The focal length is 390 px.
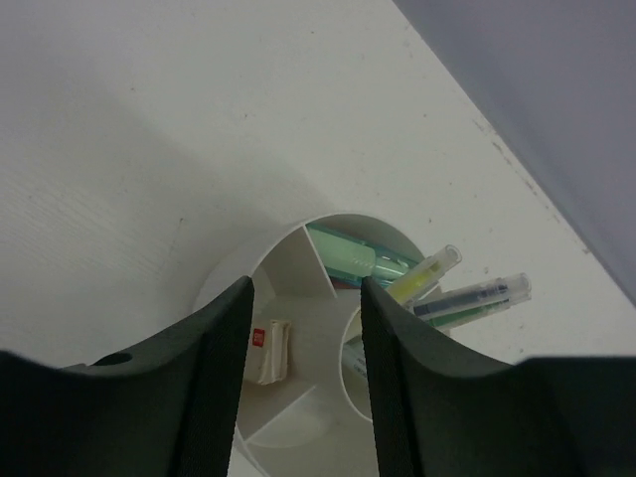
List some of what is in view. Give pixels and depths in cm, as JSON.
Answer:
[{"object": "yellow pen", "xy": [422, 275], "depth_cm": 15.3}, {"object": "mint marker", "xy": [348, 256], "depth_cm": 21.5}, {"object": "pinkish eraser", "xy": [266, 350], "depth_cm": 19.1}, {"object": "divided cup", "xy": [298, 248], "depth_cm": 20.2}]

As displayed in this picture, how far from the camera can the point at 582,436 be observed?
3.3cm

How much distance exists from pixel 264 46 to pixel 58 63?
14.3cm

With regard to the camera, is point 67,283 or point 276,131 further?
point 276,131

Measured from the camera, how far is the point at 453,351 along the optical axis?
0.078 metres

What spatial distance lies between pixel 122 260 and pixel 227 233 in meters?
0.068

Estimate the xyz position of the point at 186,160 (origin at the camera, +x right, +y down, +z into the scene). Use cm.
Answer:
(-9.3, -5.4, 26.0)

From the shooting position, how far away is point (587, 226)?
56.9 centimetres

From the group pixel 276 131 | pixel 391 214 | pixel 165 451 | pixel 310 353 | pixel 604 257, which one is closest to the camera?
pixel 165 451

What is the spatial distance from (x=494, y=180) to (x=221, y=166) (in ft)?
1.063

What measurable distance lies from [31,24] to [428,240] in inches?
13.27

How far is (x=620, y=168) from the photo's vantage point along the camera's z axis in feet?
1.549

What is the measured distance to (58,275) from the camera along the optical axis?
21.4 cm

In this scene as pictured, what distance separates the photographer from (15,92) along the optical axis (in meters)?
0.213

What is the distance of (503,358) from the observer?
423 mm

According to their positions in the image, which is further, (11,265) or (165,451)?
(11,265)

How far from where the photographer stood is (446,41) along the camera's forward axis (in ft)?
1.423

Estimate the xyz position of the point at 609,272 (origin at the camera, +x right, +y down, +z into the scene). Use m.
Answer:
(0.448, 0.049, 0.600)
